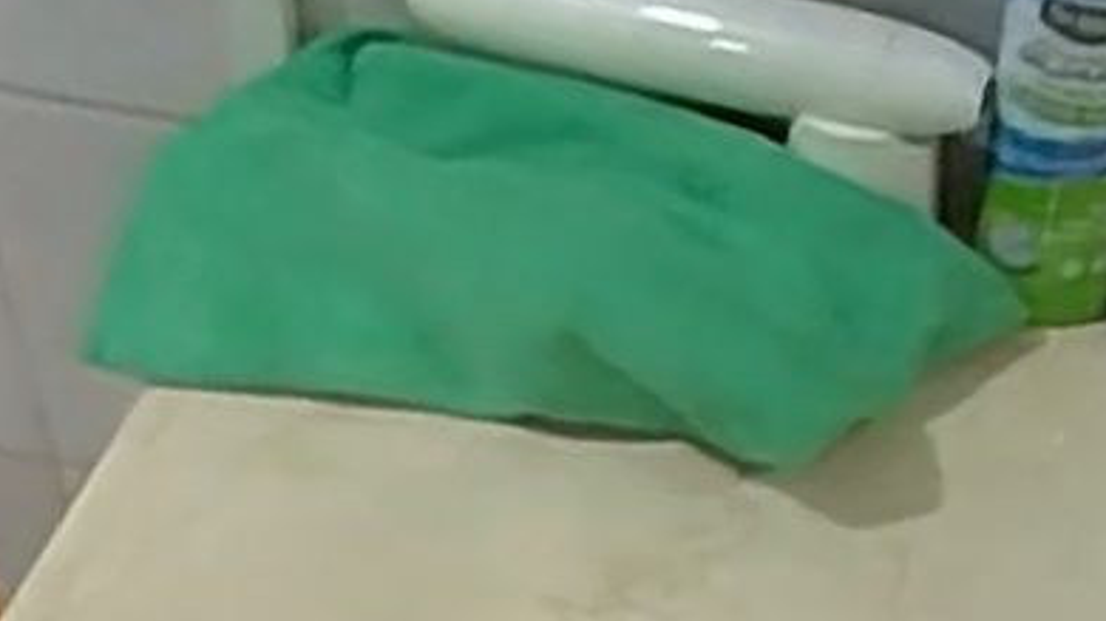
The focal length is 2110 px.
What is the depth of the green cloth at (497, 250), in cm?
63.1
